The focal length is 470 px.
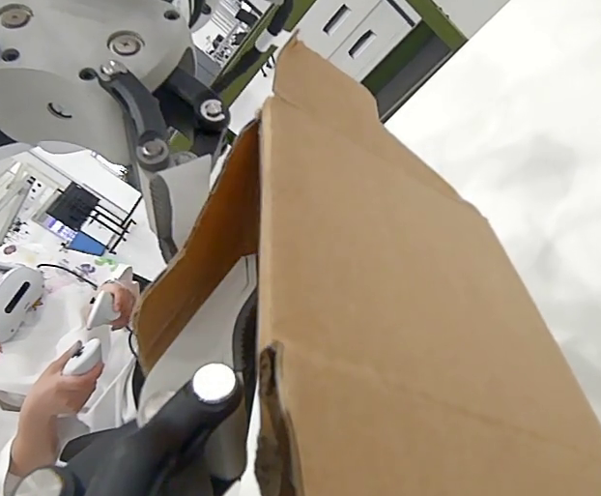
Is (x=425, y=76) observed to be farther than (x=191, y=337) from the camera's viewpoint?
Yes

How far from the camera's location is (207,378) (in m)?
0.081

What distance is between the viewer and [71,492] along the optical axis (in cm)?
6.8

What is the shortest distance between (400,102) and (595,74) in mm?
746

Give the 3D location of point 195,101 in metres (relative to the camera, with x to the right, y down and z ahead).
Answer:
(-0.035, -0.050, 0.155)

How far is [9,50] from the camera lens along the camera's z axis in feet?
0.462

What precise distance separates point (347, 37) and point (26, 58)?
1.522 metres

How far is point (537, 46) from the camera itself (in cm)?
38.4

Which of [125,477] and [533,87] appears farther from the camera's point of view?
[533,87]

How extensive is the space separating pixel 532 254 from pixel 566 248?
2.2cm

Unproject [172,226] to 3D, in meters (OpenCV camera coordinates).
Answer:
(-0.037, -0.007, 0.132)

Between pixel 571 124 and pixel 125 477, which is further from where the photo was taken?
pixel 571 124

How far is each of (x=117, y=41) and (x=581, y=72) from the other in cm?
32.2

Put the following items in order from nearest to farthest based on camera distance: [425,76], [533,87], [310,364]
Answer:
[310,364]
[533,87]
[425,76]

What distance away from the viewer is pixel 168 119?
16.0cm

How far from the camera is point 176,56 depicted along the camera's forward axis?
0.155 metres

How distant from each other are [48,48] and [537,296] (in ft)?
0.868

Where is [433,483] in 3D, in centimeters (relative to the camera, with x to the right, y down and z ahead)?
(1.9, 3.3, 6.5)

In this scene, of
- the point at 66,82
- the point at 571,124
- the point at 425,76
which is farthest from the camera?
the point at 425,76

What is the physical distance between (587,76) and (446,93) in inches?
6.67

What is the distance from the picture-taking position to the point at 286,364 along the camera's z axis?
0.063 meters

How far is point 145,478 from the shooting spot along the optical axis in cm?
6.7

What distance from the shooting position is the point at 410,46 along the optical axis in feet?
3.579
